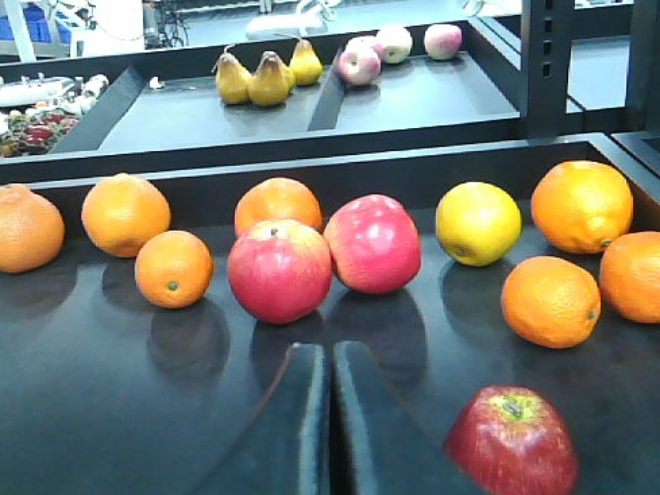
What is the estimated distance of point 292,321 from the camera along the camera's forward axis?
0.611 metres

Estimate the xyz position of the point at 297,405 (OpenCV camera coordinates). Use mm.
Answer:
(-5, 22, 94)

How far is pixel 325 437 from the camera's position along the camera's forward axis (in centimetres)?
10.5

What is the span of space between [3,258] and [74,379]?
0.233 meters

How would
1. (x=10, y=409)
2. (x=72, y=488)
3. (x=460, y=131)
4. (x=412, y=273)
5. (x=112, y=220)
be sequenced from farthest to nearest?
(x=460, y=131), (x=112, y=220), (x=412, y=273), (x=10, y=409), (x=72, y=488)

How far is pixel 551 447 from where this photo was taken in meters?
0.365

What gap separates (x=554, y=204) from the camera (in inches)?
25.49

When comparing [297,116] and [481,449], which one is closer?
[481,449]

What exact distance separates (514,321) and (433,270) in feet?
0.483

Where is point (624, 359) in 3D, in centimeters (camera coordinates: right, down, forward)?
(22.6, 8.6, 52.4)

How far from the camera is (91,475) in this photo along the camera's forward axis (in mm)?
471

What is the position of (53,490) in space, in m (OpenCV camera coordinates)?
(-0.187, 0.165, 0.463)

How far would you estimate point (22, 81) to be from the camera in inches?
54.16

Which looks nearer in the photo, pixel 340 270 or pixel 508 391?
pixel 508 391

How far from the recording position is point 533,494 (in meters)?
0.362

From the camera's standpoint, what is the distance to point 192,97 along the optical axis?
4.493 ft

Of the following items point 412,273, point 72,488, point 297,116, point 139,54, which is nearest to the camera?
point 72,488

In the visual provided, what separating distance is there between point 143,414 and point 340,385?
1.506 ft

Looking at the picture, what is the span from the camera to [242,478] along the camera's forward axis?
0.076 meters

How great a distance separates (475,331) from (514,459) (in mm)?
219

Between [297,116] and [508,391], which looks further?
[297,116]

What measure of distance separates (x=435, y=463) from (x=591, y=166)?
0.630 meters
